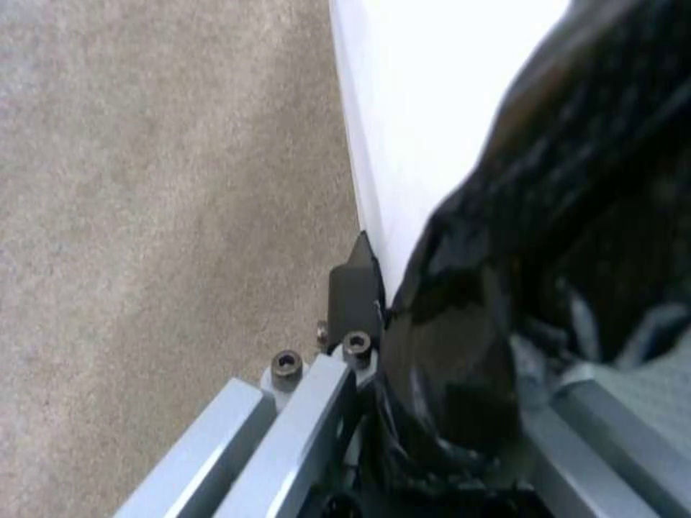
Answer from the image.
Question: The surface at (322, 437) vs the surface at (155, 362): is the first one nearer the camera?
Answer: Yes

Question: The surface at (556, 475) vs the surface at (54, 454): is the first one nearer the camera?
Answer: Yes

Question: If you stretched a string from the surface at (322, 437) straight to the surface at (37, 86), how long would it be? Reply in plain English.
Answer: The estimated distance from the surface at (37, 86) to the surface at (322, 437) is 37.3 cm.

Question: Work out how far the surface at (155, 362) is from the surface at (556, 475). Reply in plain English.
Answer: The distance from the surface at (155, 362) to the surface at (556, 475) is 30.4 cm.

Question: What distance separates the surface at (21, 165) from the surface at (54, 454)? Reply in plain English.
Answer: Measured point to point, the surface at (21, 165) and the surface at (54, 454) are 17.9 cm apart.

